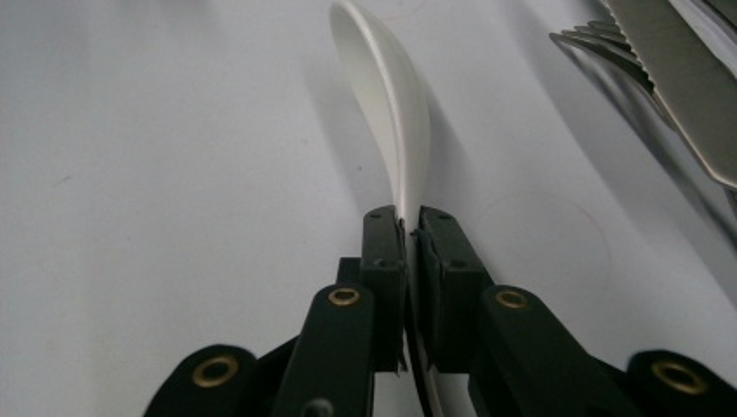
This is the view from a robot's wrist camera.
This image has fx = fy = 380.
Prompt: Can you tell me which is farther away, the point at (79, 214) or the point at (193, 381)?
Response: point at (79, 214)

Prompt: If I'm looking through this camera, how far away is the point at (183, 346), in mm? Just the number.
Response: 108

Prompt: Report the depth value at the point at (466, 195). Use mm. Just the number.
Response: 114

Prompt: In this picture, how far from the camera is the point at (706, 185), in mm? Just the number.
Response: 107

